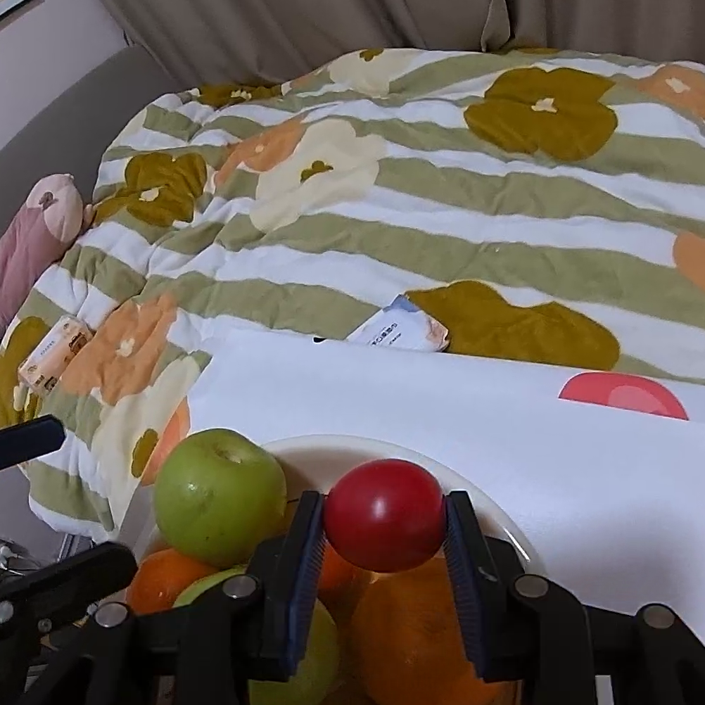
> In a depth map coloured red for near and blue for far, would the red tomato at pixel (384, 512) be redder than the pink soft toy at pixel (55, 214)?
Yes.
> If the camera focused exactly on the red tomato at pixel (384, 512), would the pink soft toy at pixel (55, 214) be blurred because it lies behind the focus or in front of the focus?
Behind the focus.
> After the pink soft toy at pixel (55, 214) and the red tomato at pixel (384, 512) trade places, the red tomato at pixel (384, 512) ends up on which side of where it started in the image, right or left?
Left.
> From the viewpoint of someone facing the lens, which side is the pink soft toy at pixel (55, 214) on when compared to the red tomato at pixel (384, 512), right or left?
Right.
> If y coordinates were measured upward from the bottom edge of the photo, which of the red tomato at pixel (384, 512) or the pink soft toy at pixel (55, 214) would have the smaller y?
The red tomato.
